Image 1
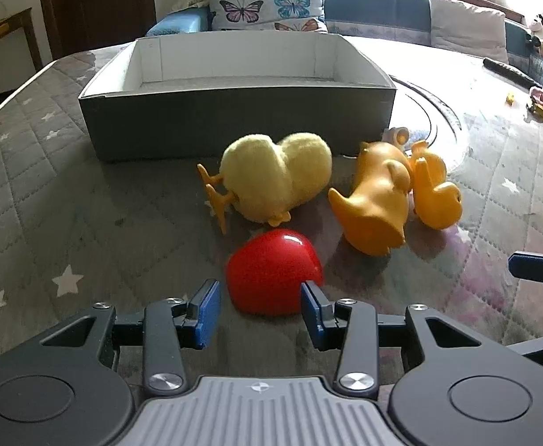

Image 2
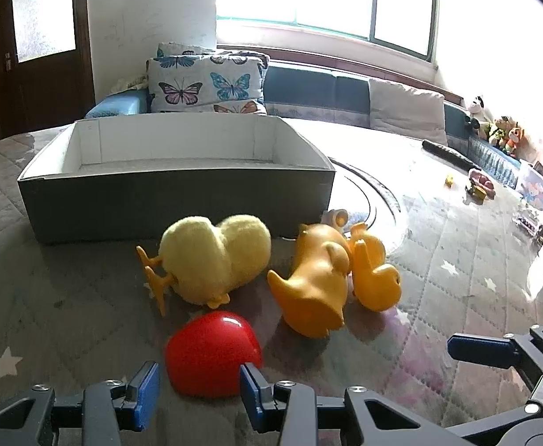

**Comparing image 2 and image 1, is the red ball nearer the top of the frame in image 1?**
Yes.

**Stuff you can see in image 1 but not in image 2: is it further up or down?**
Down.

